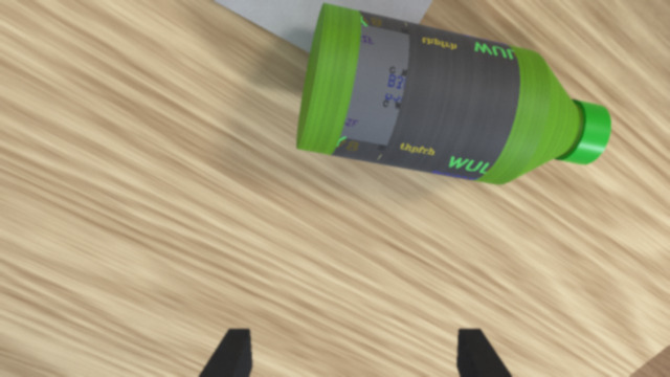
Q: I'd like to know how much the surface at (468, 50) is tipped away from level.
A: About 62°.
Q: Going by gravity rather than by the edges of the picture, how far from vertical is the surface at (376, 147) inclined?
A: About 60°.
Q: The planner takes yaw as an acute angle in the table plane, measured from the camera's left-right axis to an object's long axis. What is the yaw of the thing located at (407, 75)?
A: About 13°.
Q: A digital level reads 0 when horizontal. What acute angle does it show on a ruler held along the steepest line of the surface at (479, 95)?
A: About 27°.
